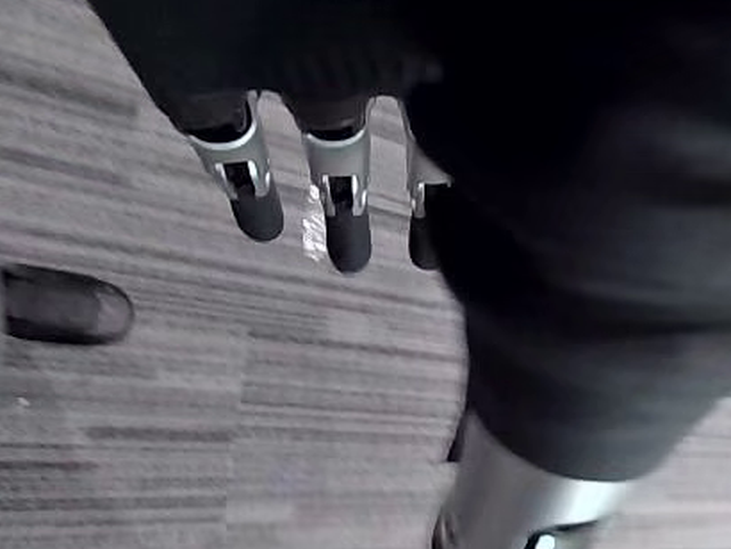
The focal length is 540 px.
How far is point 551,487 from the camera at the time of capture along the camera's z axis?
9.0cm

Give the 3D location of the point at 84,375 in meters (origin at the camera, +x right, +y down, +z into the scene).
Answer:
(-0.267, 0.099, 0.534)

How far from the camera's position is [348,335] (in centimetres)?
63.3

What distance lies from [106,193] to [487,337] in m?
0.565

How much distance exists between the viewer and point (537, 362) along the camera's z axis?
0.241 feet

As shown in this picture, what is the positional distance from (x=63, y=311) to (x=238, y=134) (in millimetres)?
469

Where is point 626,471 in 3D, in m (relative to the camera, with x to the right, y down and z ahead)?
(0.046, 0.035, 0.089)

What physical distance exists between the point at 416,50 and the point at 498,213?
0.90 inches

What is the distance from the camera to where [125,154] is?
1.901 feet

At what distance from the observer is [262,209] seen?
181mm

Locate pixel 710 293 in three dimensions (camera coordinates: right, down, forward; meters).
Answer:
(0.043, 0.002, 0.064)

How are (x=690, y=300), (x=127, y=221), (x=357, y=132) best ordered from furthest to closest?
(x=127, y=221) > (x=357, y=132) > (x=690, y=300)

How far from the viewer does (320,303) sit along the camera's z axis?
62.7 cm

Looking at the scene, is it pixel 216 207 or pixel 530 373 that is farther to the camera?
pixel 216 207

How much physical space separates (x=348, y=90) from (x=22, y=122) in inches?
22.55

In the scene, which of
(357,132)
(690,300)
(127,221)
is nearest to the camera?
(690,300)

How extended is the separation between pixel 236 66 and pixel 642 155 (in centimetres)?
6.0

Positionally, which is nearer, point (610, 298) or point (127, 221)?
point (610, 298)

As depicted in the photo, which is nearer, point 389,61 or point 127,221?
point 389,61

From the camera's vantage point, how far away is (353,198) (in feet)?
0.558

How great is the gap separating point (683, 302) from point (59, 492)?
594 millimetres

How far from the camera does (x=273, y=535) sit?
1.894ft

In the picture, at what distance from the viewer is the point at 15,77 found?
556mm
